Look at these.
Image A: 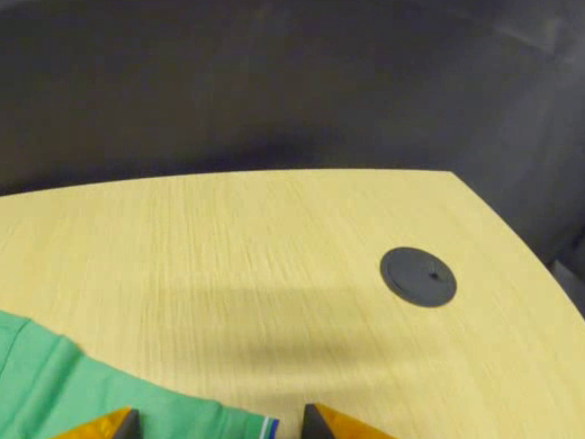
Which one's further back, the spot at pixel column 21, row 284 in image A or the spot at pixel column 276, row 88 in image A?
spot at pixel column 276, row 88 in image A

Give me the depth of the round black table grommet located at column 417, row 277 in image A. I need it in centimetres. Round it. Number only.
21

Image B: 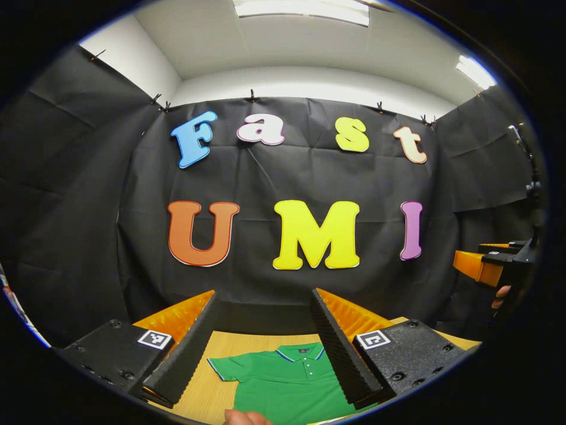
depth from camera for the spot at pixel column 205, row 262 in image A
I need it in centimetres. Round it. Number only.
20

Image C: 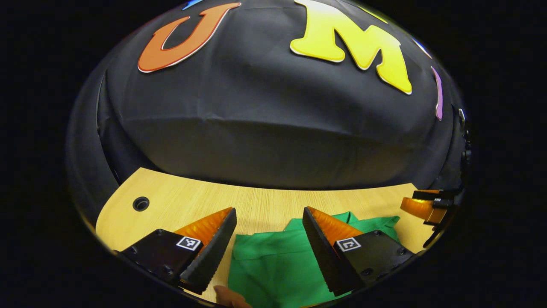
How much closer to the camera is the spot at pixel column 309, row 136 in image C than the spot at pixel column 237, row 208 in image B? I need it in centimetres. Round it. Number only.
47

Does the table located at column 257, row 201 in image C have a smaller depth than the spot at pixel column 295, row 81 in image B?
yes

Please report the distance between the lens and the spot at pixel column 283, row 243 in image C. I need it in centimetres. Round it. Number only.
19

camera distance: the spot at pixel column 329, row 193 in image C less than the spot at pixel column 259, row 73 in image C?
no

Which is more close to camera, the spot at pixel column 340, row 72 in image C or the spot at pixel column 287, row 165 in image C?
spot at pixel column 340, row 72 in image C

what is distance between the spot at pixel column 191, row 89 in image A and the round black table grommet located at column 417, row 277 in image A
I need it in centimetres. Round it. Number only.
21

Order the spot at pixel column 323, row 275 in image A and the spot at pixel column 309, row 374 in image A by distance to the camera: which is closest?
spot at pixel column 309, row 374 in image A

